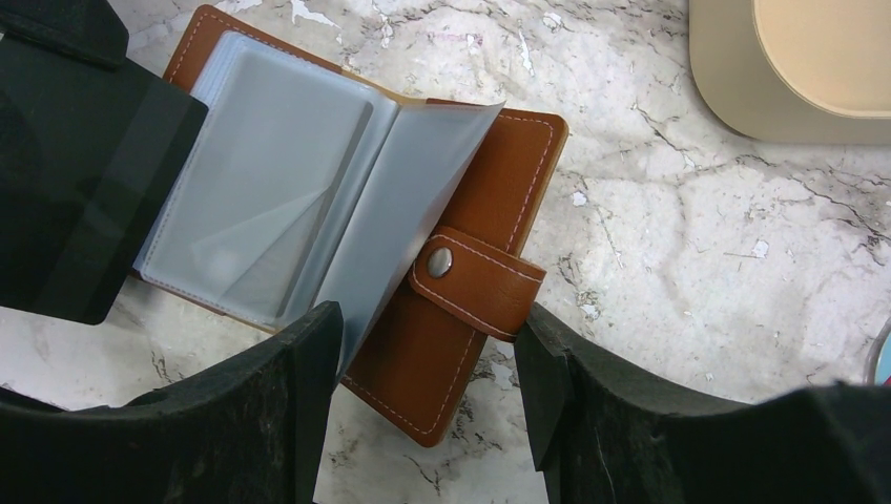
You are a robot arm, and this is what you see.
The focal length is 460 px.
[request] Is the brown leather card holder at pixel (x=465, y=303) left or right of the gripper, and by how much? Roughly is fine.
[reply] right: 11 mm
